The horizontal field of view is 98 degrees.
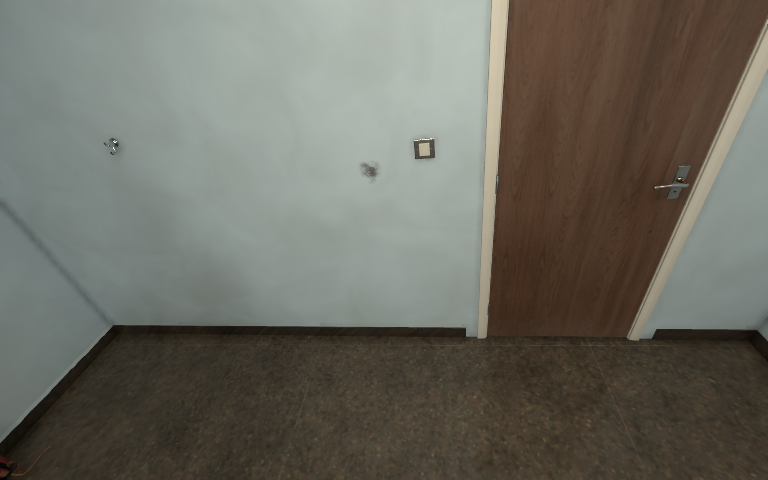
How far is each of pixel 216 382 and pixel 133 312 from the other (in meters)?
0.880

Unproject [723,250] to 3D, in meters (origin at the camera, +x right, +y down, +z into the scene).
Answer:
(1.564, 0.048, 1.550)

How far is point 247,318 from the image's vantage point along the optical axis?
2.272 m

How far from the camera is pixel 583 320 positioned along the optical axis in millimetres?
1917

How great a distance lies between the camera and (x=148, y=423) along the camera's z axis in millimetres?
1923

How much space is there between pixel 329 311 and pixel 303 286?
24.6 centimetres

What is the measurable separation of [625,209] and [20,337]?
330.8cm

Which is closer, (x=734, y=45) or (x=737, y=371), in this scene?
(x=734, y=45)

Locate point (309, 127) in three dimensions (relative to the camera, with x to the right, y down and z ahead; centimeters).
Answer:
(-31.9, -48.1, 143.9)

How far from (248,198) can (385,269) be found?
80.3 cm

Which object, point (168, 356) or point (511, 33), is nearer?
point (511, 33)

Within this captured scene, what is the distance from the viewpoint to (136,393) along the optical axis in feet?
6.883

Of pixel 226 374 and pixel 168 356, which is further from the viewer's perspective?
pixel 168 356

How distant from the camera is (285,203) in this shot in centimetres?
168.4

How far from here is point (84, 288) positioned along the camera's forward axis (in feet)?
7.515

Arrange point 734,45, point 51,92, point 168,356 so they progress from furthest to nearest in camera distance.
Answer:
point 168,356 > point 51,92 > point 734,45

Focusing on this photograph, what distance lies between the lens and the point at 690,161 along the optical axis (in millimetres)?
1338

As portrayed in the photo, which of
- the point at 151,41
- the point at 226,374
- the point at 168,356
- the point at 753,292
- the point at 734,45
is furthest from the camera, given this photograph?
the point at 168,356

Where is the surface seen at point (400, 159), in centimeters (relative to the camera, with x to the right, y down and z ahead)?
(7.2, -35.3, 147.5)

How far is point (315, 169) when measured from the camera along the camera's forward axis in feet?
5.095

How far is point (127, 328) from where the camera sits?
2.503 meters

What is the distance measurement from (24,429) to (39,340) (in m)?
0.500

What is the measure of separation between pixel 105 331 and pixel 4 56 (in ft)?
6.004
